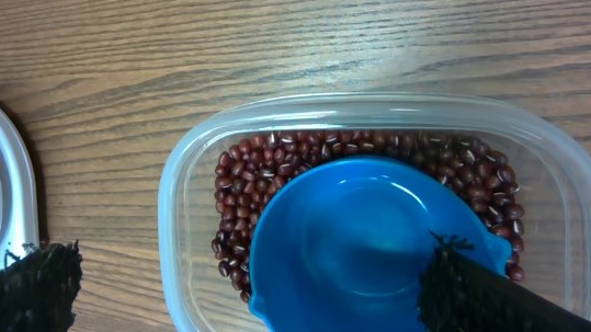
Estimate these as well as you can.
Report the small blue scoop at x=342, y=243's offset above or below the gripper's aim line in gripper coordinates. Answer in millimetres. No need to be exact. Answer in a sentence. The gripper's vertical error to the small blue scoop at x=342, y=243, expressed in its own frame, is 34mm down.
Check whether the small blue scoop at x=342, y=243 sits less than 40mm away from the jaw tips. no
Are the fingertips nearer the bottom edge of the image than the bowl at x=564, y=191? Yes.
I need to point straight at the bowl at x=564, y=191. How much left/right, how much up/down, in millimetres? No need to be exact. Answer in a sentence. Getting the TCP in line with the bowl at x=564, y=191 takes 99mm to the right and 7mm up.
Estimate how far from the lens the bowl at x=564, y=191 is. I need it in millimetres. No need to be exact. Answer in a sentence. The photo places the bowl at x=564, y=191 at a depth of 114mm.
